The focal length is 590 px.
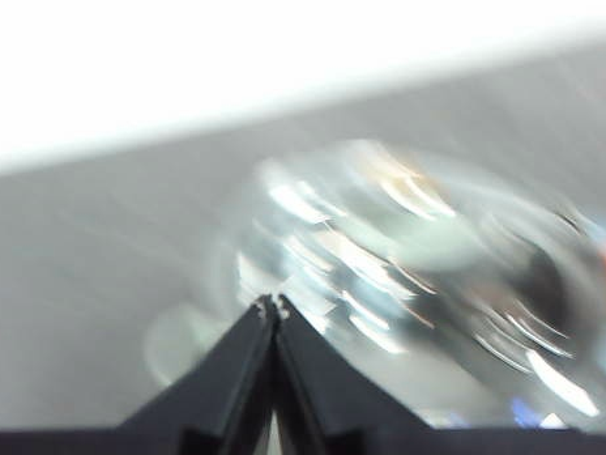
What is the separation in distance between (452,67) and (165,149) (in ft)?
1.669

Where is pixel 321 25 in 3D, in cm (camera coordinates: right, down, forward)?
(2.8, -30.1, 87.3)

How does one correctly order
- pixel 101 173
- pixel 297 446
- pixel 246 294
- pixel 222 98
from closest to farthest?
pixel 297 446 < pixel 246 294 < pixel 101 173 < pixel 222 98

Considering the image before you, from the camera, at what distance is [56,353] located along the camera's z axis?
505 millimetres

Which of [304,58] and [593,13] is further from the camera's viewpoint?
[593,13]

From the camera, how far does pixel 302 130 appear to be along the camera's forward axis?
0.839m

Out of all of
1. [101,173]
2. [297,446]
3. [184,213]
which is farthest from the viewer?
[101,173]

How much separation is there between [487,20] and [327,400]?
3.389 feet

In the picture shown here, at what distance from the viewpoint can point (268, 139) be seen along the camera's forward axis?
0.821 metres

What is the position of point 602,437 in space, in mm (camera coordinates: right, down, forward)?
(28, 20, 59)

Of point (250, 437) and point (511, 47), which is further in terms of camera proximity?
point (511, 47)

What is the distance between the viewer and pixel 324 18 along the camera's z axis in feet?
2.847

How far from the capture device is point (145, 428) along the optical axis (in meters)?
0.077

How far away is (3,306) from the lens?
1.827ft

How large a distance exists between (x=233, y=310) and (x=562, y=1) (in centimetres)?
85.8

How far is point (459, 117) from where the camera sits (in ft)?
2.765

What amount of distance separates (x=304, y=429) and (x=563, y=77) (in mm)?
981

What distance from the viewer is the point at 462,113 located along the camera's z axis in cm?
85.4

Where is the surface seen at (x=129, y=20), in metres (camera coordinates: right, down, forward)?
(-0.226, -0.271, 0.753)

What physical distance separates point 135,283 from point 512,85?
0.658 metres

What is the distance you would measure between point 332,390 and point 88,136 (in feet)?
2.607

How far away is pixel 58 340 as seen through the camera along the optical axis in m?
0.518

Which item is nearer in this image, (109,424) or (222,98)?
(109,424)
